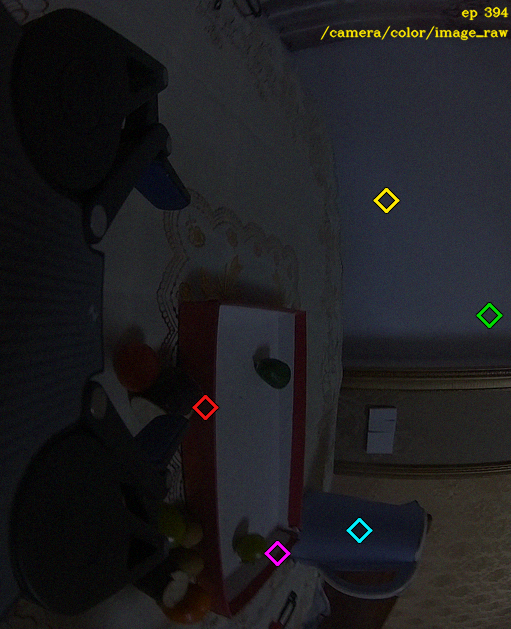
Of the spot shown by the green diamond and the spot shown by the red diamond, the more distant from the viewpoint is the spot shown by the green diamond.
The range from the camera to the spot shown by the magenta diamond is 32.3 centimetres.
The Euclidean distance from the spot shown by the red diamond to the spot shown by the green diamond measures 99.2 centimetres.
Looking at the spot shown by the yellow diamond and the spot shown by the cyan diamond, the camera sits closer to the spot shown by the cyan diamond.
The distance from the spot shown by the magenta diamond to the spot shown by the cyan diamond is 17.3 centimetres.
